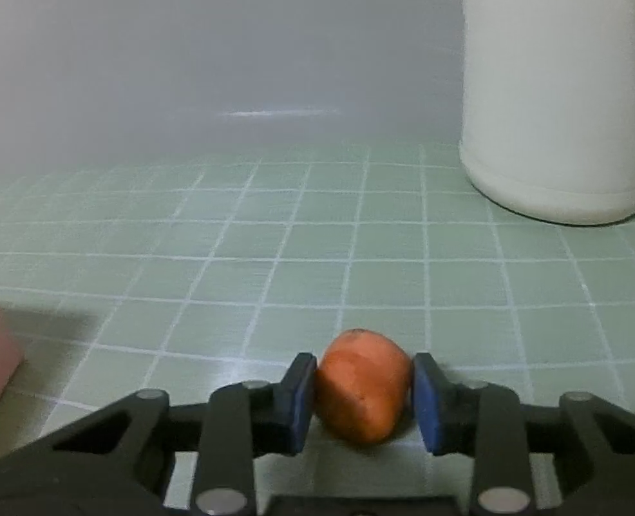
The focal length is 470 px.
what is distance of the spot at (413,5) to the camera
Report lengths in metres.
About 0.301 metres
Please determine how far apart the spot at (53,110) and the spot at (583,354) are. Report lengths in metres.
About 0.474 metres
The spot at (584,58) nearer to the lens than the spot at (398,251)?
Yes
I'm trying to figure out how much farther back the spot at (53,110) is than the spot at (123,201). Any idea (metres)?
About 0.093 metres
When you look at this photo, can you tell me which of the two, the spot at (286,258) or the spot at (583,354), is positioned farther away from the camera that took it?
The spot at (286,258)
What's the length of the vector from the spot at (123,201) to the spot at (413,5) (metres)?
About 0.244 metres
